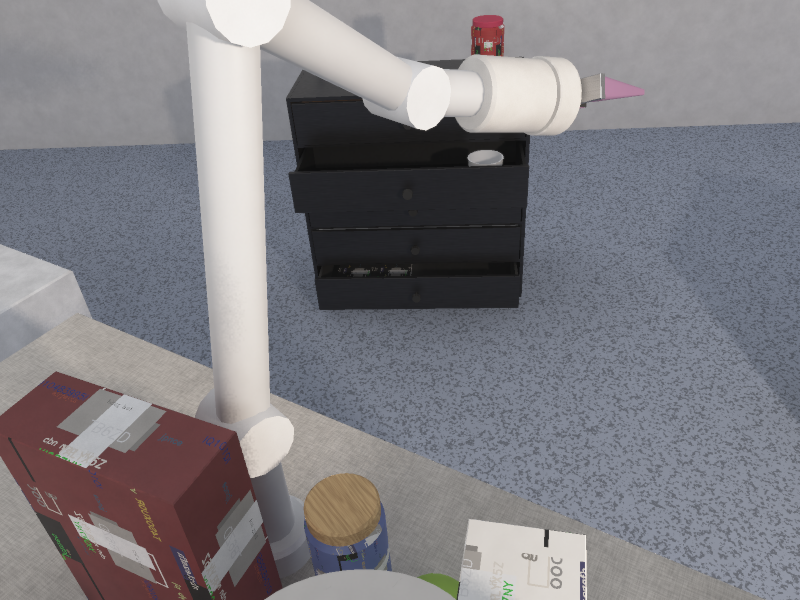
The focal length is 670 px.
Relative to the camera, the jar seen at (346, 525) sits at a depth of 47 cm.
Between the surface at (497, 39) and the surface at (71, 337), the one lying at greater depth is the surface at (497, 39).
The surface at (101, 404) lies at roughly 45 cm from the camera.
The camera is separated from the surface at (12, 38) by 301 cm.
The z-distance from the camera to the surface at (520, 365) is 182 cm.
